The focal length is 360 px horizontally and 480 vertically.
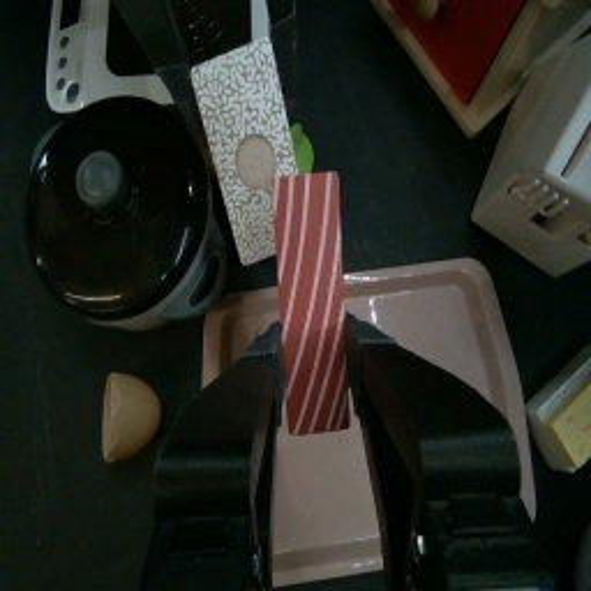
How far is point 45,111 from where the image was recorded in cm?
30.4

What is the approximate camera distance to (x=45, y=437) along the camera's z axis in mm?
247

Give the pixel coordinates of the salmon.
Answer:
(312, 278)

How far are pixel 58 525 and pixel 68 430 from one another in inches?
1.76

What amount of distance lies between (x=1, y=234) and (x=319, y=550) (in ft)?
0.967

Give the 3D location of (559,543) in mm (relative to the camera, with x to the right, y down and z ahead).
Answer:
(172, 123, 236)

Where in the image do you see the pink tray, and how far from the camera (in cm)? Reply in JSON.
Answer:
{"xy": [474, 347], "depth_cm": 25.8}

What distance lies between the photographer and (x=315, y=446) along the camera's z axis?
0.244 meters

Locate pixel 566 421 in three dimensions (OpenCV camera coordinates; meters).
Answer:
(0.167, 0.059, 0.223)

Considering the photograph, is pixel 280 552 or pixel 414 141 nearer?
pixel 280 552

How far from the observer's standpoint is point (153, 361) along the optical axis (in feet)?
0.854

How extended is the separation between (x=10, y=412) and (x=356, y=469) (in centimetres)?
24.1

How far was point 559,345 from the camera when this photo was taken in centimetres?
26.0

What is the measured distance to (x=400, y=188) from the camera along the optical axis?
28.6 cm

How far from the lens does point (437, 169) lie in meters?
0.290

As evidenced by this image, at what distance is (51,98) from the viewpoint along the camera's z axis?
0.301 m

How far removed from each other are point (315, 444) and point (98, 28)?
31.5cm

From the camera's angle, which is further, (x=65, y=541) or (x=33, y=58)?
(x=33, y=58)
